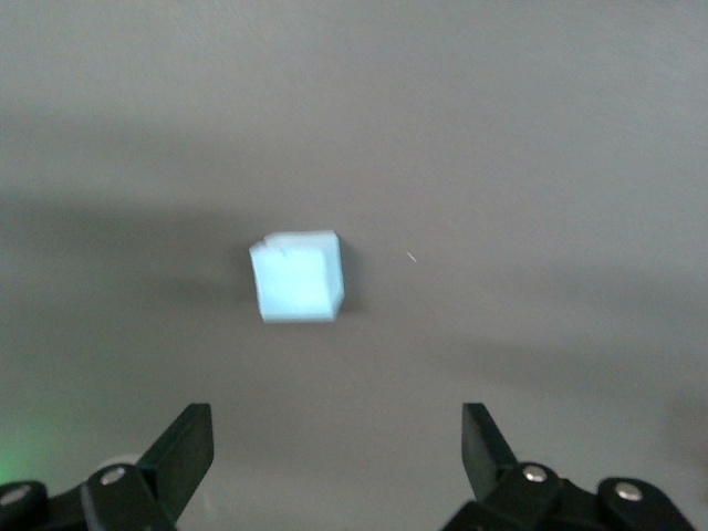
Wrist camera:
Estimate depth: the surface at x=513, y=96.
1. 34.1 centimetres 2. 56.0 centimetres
1
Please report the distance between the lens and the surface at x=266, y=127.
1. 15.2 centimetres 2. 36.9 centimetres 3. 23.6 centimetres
2
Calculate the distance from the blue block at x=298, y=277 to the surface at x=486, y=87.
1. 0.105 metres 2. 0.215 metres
2
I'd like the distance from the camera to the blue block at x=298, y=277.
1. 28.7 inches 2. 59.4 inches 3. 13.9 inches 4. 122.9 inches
3
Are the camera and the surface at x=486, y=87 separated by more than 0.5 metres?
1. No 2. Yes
1
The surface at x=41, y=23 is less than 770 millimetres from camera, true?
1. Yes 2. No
1
